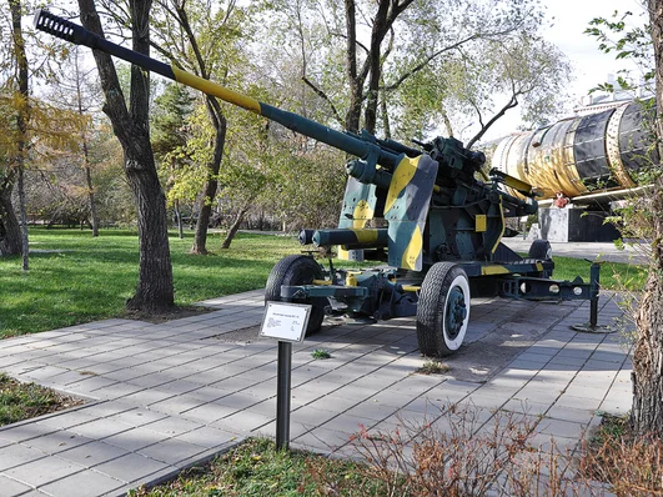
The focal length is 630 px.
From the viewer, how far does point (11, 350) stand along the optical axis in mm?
6747

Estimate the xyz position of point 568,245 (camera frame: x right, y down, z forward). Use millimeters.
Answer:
(8397, -111, 22396)

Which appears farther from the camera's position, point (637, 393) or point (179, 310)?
point (179, 310)

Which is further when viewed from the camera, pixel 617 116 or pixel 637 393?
pixel 617 116

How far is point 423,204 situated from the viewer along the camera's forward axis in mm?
7116

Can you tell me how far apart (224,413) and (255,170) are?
15.7 meters

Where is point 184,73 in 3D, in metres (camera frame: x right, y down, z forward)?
(-1.40, -1.67, 6.03)

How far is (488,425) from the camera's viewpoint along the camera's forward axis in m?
4.48

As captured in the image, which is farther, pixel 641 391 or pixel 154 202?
pixel 154 202

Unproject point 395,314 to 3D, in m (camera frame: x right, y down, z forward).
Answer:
(0.69, 0.71, 6.88)

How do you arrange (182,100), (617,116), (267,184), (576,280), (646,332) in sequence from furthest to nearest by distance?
(182,100)
(267,184)
(617,116)
(576,280)
(646,332)

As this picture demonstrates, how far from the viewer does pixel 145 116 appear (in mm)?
8716

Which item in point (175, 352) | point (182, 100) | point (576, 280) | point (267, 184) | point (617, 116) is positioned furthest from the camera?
point (182, 100)

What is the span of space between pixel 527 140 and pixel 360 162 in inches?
601

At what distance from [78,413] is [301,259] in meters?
3.31

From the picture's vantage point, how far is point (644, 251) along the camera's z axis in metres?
3.87

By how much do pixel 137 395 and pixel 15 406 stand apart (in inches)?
35.0

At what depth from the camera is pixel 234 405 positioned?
194 inches

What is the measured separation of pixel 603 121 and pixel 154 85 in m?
21.3

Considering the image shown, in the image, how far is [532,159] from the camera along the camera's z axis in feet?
66.4

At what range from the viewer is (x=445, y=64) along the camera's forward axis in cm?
2123

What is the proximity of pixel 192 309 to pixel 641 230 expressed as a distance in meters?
6.90

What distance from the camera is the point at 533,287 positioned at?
8.41 metres
